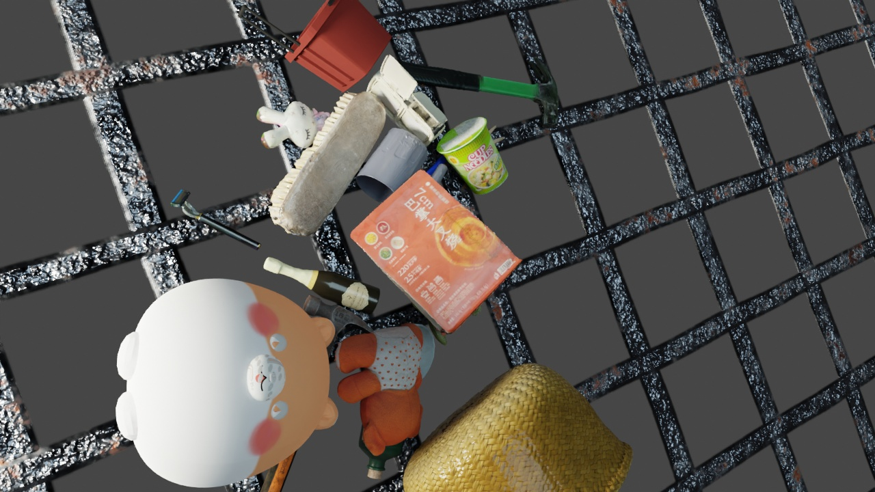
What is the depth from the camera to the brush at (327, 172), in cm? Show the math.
Edge pixels: (375, 96), (281, 228)
True span parallel to the image plane ~ 26.0 cm
Span in pixels = sqrt((375 - 281)**2 + (228 - 96)**2) = 162 px
Focal length ~ 630 px
Distance from the camera = focal length * true span / span in pixels = 630 * 26.0 / 162 = 101.1 cm
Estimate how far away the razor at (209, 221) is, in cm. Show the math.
Edge pixels: (175, 194), (256, 249)
True span parallel to the image plane ~ 14.9 cm
Span in pixels = sqrt((256 - 175)**2 + (249 - 194)**2) = 98 px
Distance from the camera = focal length * true span / span in pixels = 630 * 14.9 / 98 = 95.8 cm
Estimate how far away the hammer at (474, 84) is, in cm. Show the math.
Edge pixels: (401, 63), (558, 117)
True span parallel to the image plane ~ 30.5 cm
Span in pixels = sqrt((558 - 401)**2 + (117 - 63)**2) = 166 px
Distance from the camera = focal length * true span / span in pixels = 630 * 30.5 / 166 = 115.8 cm
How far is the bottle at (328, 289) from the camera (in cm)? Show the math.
Edge pixels: (263, 262), (377, 303)
True span parallel to the image plane ~ 19.1 cm
Span in pixels = sqrt((377 - 263)**2 + (303 - 262)**2) = 121 px
Distance from the camera = focal length * true span / span in pixels = 630 * 19.1 / 121 = 99.4 cm
